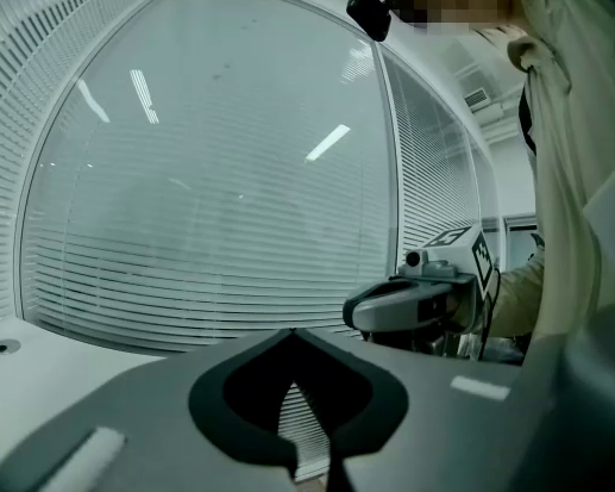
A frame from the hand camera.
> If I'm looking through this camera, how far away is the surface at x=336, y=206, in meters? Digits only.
0.521
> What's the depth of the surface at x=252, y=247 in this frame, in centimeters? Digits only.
42.3
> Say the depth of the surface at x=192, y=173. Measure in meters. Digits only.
0.361
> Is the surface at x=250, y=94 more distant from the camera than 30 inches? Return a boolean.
False
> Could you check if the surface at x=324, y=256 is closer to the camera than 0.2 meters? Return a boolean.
False
